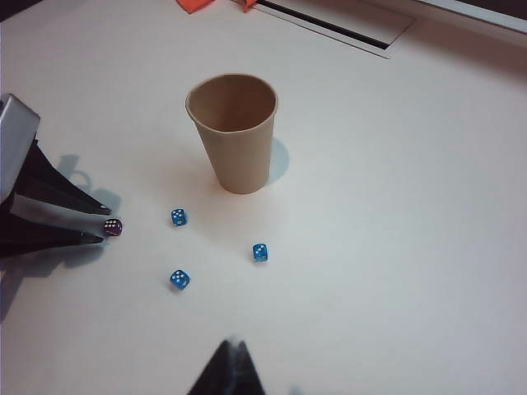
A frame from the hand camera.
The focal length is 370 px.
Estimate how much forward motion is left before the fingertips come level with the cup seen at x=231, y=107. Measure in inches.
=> Approximately 11.0 in.
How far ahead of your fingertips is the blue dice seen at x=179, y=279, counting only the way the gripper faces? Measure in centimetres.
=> 16.1 cm along the approach axis.
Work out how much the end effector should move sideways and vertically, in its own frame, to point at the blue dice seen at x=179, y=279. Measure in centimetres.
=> It's 6.6 cm to the left and 13.5 cm down in the gripper's frame.
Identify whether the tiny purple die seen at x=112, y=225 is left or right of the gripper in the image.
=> Left, as far as I can tell.
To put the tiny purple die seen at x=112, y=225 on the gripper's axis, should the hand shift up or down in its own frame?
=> It's down in the gripper's frame.
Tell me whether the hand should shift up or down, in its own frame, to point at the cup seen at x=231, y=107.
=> For pointing at the cup seen at x=231, y=107, the required vertical shift in gripper coordinates is down.
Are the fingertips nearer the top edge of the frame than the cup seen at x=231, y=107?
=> No.
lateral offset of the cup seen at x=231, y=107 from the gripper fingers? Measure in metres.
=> About 0.031 m to the left.
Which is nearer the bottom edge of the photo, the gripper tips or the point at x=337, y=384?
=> The point at x=337, y=384 is nearer the bottom of the photo than the gripper tips.
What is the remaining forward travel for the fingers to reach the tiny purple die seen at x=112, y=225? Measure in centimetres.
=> 20.9 cm along the approach axis.
